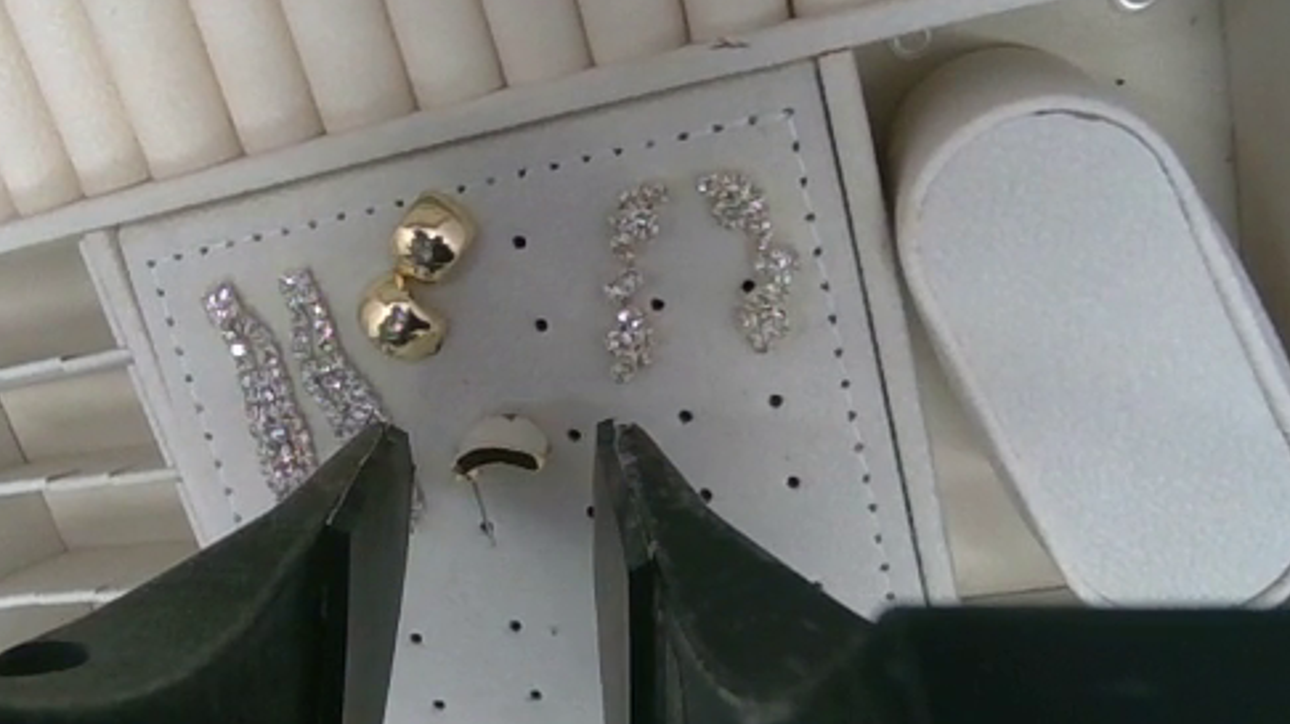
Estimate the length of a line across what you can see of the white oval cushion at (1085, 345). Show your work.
Actual size ~ 3.3 cm
Edge pixels: (967, 405), (1240, 269)
Size in the image = sqrt((1240 - 967)**2 + (405 - 269)**2) = 305 px
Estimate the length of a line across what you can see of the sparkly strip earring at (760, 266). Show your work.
Actual size ~ 2.2 cm
Edge pixels: (734, 172), (780, 338)
Size in the image = sqrt((780 - 734)**2 + (338 - 172)**2) = 172 px
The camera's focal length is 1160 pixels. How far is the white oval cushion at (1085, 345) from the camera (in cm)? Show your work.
Depth = focal length * actual size / size in the image = 1160 * 3.3 / 305 = 12.6 cm
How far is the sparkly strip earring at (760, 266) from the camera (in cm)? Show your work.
Depth = focal length * actual size / size in the image = 1160 * 2.2 / 172 = 14.8 cm
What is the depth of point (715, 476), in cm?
15.9
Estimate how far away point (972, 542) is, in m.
0.166
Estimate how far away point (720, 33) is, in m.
0.146
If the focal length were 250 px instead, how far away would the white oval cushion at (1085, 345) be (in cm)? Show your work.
Depth = focal length * actual size / size in the image = 250 * 3.3 / 305 = 2.7 cm
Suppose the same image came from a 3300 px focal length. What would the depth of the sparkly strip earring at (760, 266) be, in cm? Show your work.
Depth = focal length * actual size / size in the image = 3300 * 2.2 / 172 = 42.2 cm
